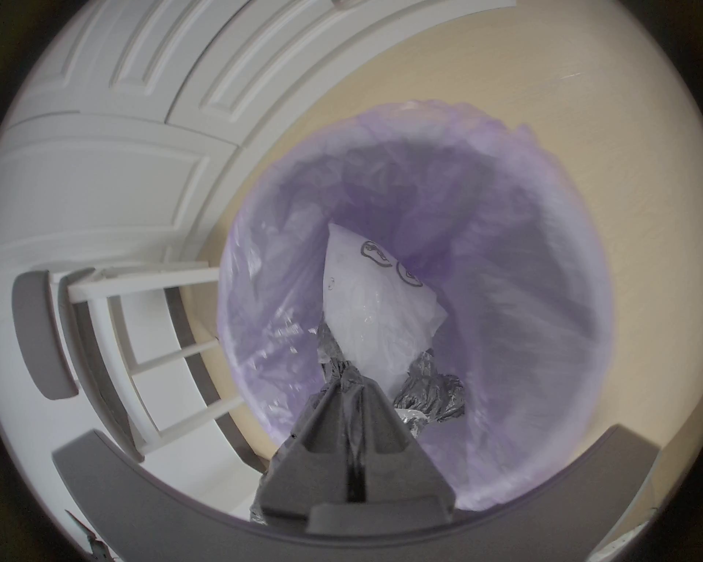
The nearer to the camera, of pixel column 193, row 231 and pixel column 241, row 358, is pixel column 241, row 358.
The nearer to the camera, of pixel column 206, row 337 and pixel column 249, row 146, is pixel column 249, row 146.
The nearer to the camera, of pixel column 285, row 131 and pixel column 208, row 131, is pixel column 208, row 131.
Measured from the camera, pixel column 205, row 168 is 34.5 cm away.
